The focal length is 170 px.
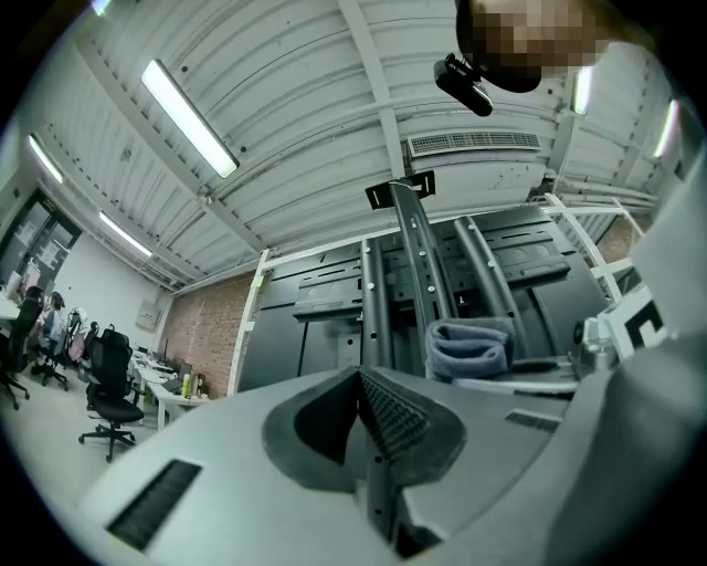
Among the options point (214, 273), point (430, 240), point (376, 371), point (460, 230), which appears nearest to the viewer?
point (376, 371)

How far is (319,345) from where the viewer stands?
42.3cm

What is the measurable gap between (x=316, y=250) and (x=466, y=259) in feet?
2.515

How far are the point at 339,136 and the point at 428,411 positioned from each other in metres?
1.723

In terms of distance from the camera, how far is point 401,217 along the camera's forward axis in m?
0.421

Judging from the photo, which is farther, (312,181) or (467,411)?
(312,181)

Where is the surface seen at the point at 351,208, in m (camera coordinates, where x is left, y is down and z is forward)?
(0.024, -0.869, 1.813)

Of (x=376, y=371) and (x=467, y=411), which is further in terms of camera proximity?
(x=376, y=371)

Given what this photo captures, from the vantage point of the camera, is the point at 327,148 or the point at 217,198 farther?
the point at 217,198

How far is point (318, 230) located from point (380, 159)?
114.0 centimetres

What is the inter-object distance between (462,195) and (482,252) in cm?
146.1

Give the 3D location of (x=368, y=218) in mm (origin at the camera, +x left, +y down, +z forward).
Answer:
(-172, -788, 1912)

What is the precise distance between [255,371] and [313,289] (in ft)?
1.121

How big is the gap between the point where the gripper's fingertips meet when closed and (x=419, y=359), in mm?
233

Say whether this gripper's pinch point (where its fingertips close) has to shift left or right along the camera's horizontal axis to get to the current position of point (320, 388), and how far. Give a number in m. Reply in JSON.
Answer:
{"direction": "left", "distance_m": 0.026}

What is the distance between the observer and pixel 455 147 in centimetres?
95.1

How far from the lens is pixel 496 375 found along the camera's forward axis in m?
0.084

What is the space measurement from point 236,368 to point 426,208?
1868 mm

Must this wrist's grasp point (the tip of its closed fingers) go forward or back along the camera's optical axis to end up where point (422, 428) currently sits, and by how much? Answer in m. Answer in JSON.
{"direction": "back", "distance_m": 0.061}

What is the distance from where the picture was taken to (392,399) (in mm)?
70

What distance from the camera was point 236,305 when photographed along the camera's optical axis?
2.026m

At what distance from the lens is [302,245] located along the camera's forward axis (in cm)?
199.8

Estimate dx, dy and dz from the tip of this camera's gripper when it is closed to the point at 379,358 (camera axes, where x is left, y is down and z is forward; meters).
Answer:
(-0.030, 0.057, 0.124)

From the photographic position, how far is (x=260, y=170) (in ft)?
4.500

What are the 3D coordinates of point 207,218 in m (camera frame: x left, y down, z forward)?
(2.051, -0.923, 1.800)

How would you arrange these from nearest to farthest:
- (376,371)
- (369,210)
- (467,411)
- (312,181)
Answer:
(467,411), (376,371), (312,181), (369,210)

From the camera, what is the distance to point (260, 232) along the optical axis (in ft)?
6.957
